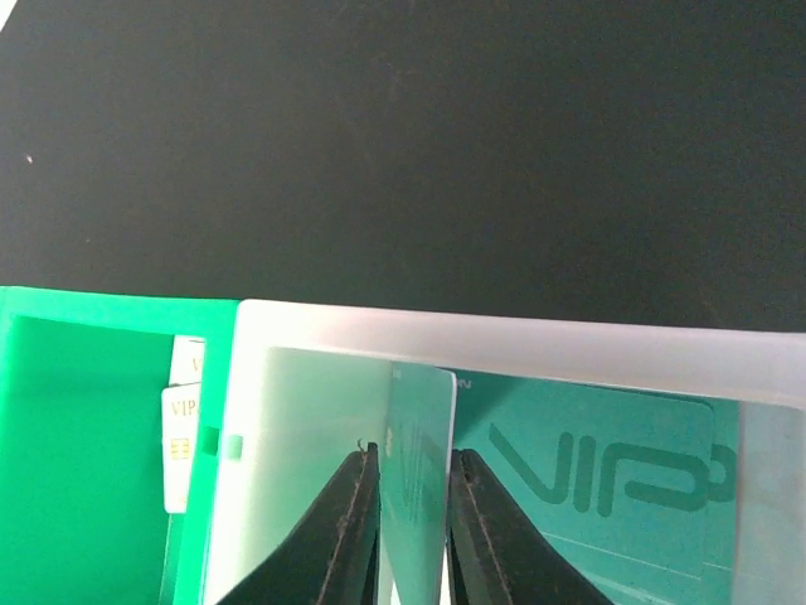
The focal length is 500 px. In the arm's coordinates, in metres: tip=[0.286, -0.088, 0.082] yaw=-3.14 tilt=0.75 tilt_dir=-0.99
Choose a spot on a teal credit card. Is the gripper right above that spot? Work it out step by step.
Teal credit card: pixel (608, 469)
Where the gripper would land: (503, 442)
Gap right in the picture ≈ 0.030 m
Gap up in the picture ≈ -0.005 m
Picture right, in the arm's axes = (cos(yaw), sin(yaw)) = (cos(-3.14), sin(-3.14)) = (-1.000, -0.002)
Picture up, in the arm's axes = (-sin(yaw), cos(yaw)) = (0.002, -1.000)
Move = gap right × picture right + gap up × picture up = 0.030 × (-1.000, -0.002) + (-0.005) × (0.002, -1.000) = (-0.030, 0.005) m
New position = tip + move = (0.286, -0.088) + (-0.030, 0.005) = (0.256, -0.083) m
Length of the move = √((-0.030)² + 0.005²) = 0.030 m
Lined up (within 0.02 m)? 0.030 ≥ 0.02, so no
